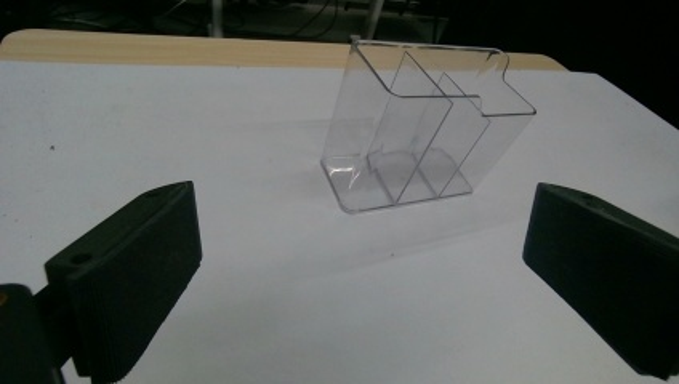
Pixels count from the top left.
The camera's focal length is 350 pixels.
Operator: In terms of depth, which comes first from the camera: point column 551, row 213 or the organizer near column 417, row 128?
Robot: point column 551, row 213
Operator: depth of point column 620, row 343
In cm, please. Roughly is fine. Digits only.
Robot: 7
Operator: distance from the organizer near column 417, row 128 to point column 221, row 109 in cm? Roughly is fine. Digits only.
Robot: 18
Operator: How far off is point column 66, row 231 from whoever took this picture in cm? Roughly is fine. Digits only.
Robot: 20
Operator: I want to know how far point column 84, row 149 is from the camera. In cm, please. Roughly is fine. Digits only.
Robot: 24
